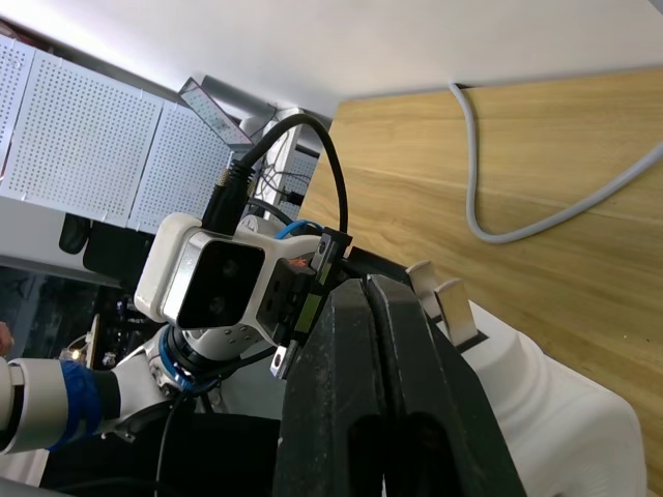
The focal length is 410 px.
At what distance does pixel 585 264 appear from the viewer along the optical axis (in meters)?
0.257

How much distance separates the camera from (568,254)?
269mm

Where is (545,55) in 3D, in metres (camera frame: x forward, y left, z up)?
(0.312, -0.167, 0.154)

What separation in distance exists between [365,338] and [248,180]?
13.8 cm

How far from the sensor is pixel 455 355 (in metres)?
0.070

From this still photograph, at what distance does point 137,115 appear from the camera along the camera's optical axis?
133.8 centimetres

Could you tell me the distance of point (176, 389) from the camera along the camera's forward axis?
1.072 ft

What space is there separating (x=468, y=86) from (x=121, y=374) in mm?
428

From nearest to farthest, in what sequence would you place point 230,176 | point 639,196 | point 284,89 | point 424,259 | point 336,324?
point 336,324 < point 230,176 < point 639,196 < point 424,259 < point 284,89

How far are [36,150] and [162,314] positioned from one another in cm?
141.2

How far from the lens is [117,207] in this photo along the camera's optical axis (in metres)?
1.424

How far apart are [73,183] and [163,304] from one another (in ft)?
4.652

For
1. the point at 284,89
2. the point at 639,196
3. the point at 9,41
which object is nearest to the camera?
the point at 639,196

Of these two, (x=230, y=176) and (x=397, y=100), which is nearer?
(x=230, y=176)

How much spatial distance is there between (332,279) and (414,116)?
340 millimetres

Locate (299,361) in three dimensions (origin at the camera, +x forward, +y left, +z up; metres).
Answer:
(0.071, 0.006, -0.019)

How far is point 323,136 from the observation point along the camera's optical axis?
0.218 meters

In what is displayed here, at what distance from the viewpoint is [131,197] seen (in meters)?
1.433

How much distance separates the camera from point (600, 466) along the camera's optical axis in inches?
6.08

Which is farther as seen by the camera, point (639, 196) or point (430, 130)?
point (430, 130)

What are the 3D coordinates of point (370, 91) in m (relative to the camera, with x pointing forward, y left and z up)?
(0.582, -0.055, 0.232)

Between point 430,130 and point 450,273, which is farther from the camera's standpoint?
point 430,130

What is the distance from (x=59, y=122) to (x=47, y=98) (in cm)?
7.3
